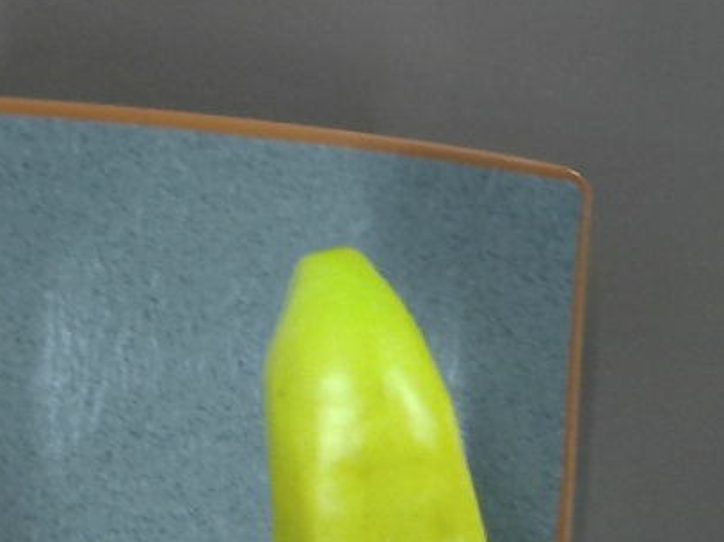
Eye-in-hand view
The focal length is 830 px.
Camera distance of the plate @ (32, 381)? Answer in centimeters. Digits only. 20.4
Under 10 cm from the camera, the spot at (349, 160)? No.
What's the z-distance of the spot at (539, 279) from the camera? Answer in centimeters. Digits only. 24.5
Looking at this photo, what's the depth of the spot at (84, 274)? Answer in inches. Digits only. 8.1
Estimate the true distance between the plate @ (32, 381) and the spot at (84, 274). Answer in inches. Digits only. 1.1
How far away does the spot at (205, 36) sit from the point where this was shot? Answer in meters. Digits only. 0.265
